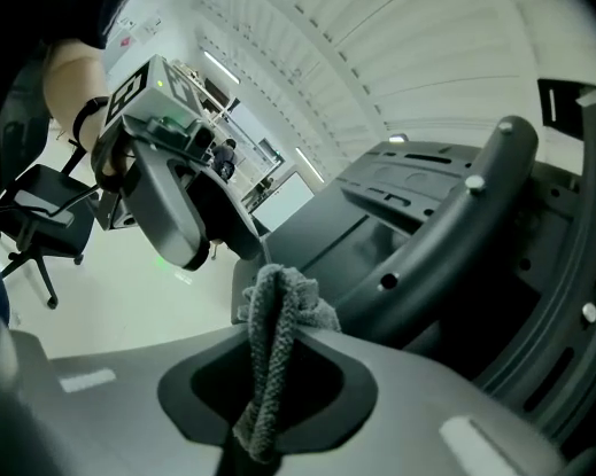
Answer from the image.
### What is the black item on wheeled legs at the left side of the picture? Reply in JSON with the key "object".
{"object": "office chair"}

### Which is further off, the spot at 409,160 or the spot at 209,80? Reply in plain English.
Between the spot at 409,160 and the spot at 209,80, the more distant from the lens is the spot at 209,80.

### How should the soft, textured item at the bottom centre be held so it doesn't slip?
Pinch it firmly through a thick fold.

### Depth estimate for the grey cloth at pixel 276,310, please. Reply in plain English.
Measured from the camera, the grey cloth at pixel 276,310 is 87 millimetres away.

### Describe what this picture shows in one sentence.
A wide-angle gripper camera view shows a bunched grey cloth at the gripper, with a person's arm by another gripper-like device, a large dark panelled structure on the right, and a bright room with a white ceiling behind.

